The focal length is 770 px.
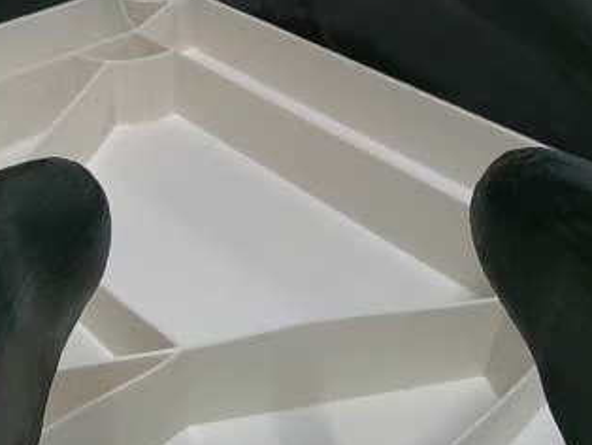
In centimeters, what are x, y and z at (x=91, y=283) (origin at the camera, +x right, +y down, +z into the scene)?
(-2.6, 0.8, 9.5)

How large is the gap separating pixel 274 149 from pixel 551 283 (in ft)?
0.789

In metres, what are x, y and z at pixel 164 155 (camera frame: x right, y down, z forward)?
(-0.057, -0.029, 0.332)

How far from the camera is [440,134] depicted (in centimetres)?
28.8

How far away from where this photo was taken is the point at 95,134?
33.1cm

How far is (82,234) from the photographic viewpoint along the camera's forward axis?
0.089m

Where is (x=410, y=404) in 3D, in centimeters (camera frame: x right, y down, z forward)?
(3.1, 5.0, 22.4)

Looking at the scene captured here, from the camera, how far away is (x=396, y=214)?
0.287 metres

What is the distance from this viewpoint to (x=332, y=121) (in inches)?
12.62

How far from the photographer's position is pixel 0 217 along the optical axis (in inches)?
2.99

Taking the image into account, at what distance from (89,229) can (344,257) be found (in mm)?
196

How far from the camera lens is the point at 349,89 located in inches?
12.30

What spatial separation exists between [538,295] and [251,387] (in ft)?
0.436

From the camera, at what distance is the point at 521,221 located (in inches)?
3.42

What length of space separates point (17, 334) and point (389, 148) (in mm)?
246

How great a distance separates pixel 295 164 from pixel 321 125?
0.82 inches

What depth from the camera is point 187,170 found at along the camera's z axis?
323 millimetres

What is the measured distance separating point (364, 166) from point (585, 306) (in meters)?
0.213
